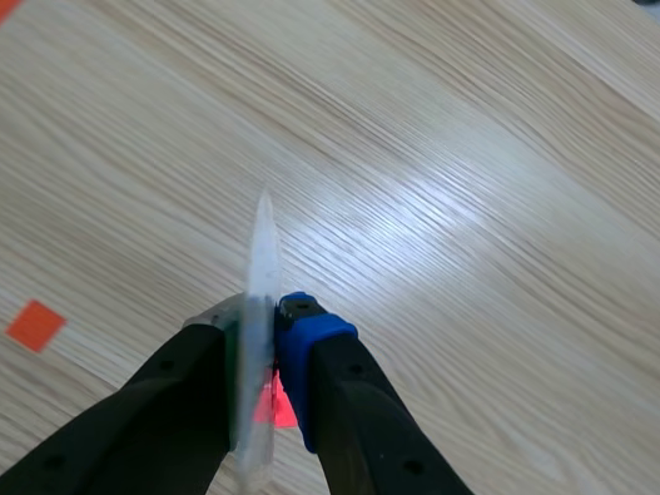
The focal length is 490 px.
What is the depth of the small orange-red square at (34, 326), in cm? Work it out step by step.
Real size ≈ 2.0 cm
Opposite edges: (21, 343), (49, 309)
Size in the image = sqrt((49 - 21)^2 + (343 - 309)^2) = 44 px
Distance from the camera = focal length * real size / size in the image = 490 * 2.0 / 44 = 22.3 cm
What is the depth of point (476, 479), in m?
0.274
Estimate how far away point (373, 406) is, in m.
0.079
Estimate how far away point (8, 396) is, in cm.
22.7
